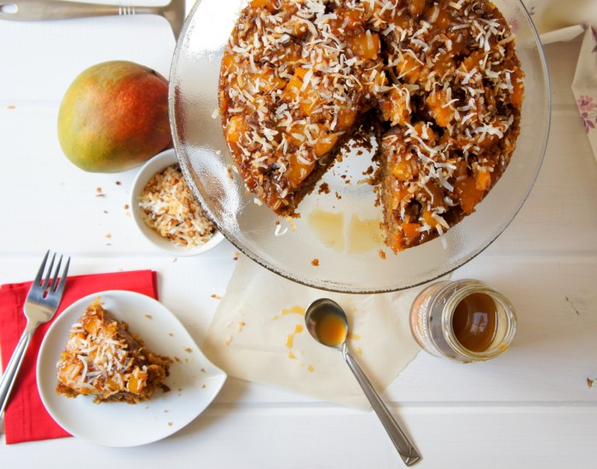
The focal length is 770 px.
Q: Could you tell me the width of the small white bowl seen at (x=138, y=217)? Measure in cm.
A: roughly 8.6 centimetres
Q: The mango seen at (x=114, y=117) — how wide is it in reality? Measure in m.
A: It measures about 0.092 metres.
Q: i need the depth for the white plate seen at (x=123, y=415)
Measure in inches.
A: Roughly 26.7 inches from the viewpoint.
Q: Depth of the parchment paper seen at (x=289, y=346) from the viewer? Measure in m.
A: About 0.689 metres.
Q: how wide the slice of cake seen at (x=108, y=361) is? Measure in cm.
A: I'd put it at 7.1 centimetres.
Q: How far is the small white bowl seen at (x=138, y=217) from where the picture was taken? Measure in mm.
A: Its depth is about 674 millimetres.
